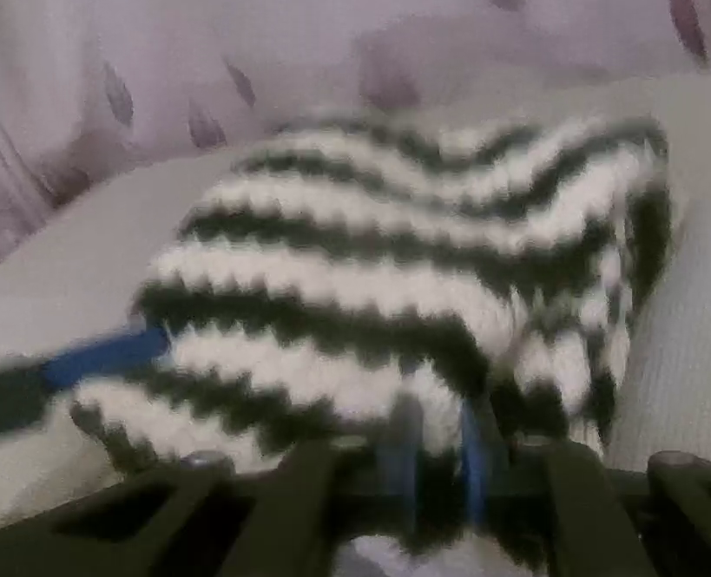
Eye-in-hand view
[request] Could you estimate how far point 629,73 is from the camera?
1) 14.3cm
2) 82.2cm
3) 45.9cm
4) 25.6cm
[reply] 3
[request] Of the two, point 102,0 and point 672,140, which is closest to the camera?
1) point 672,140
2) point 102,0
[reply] 1
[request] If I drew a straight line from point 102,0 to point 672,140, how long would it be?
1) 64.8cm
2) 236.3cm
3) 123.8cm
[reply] 1
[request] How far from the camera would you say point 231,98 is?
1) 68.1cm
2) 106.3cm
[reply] 1
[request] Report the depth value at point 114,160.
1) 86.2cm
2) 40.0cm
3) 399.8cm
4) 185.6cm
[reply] 1
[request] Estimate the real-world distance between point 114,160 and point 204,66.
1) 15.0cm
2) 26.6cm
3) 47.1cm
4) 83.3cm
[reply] 2
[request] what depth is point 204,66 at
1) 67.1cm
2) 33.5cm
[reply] 1
